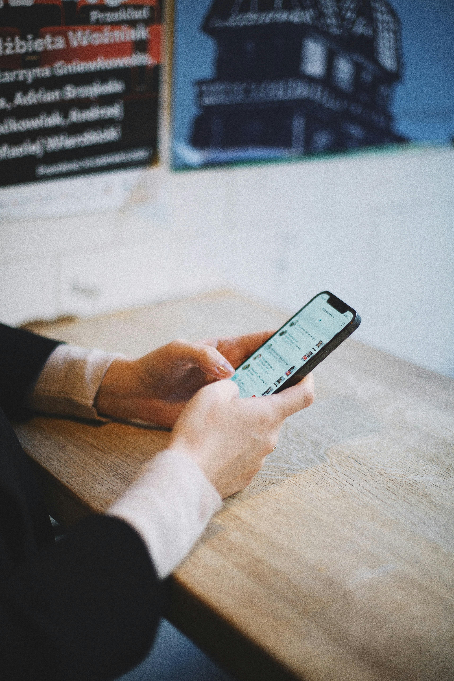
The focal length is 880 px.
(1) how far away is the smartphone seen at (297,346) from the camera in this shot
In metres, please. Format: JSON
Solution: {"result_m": 0.775}
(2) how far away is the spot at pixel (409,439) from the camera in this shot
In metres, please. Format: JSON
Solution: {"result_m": 0.798}
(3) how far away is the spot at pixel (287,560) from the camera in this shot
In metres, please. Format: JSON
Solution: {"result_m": 0.644}
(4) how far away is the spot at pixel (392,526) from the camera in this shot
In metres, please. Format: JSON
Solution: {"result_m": 0.682}
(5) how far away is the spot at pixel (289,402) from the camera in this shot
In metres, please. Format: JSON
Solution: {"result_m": 0.719}
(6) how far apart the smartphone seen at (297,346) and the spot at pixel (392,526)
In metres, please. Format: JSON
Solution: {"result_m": 0.179}
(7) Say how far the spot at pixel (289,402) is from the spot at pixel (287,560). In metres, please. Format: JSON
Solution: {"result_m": 0.134}
